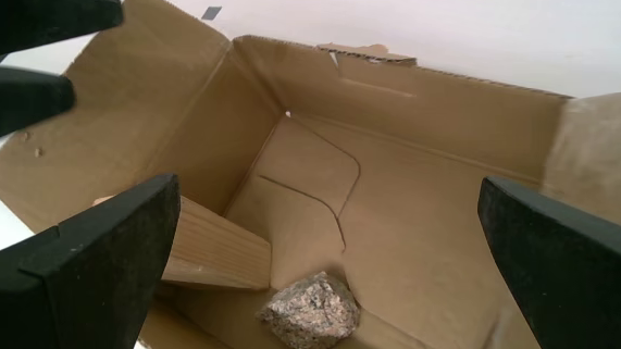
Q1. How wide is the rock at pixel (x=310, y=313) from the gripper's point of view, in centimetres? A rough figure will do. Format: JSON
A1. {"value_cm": 6}

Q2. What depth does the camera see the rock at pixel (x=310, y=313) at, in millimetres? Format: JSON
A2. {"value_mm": 270}

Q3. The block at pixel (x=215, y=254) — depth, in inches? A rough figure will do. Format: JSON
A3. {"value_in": 10}

